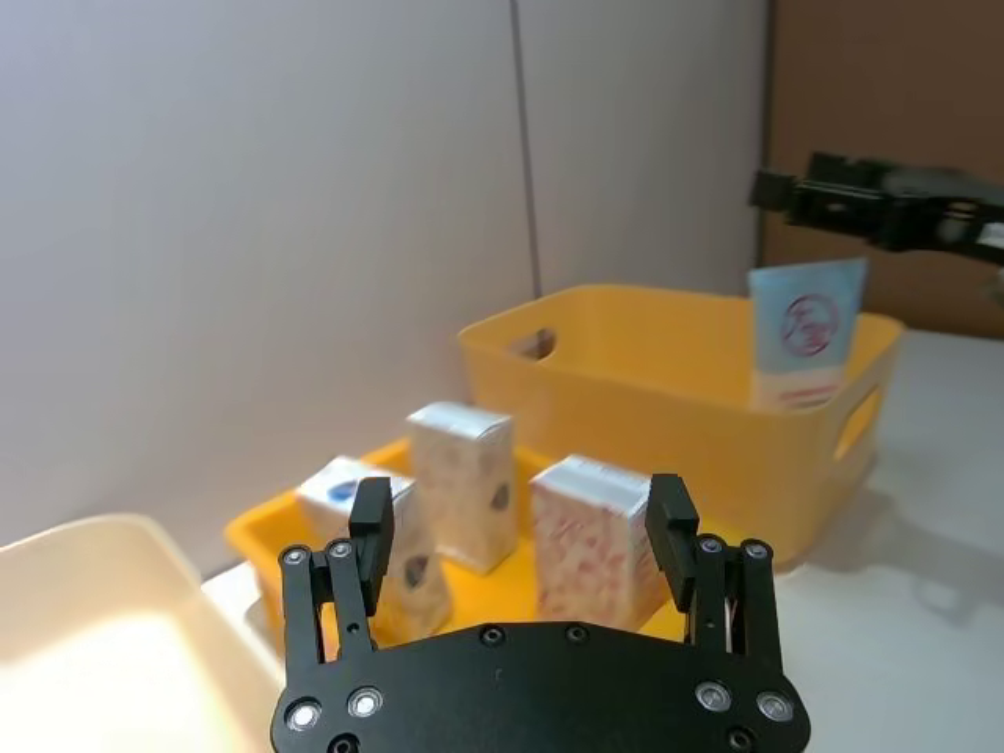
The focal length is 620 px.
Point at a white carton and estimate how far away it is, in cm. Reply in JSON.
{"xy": [461, 443], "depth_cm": 37.8}
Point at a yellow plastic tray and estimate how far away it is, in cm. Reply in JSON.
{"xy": [504, 595], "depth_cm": 38.5}
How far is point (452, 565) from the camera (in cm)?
41.4
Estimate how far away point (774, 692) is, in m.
0.123
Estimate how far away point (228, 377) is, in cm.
41.6
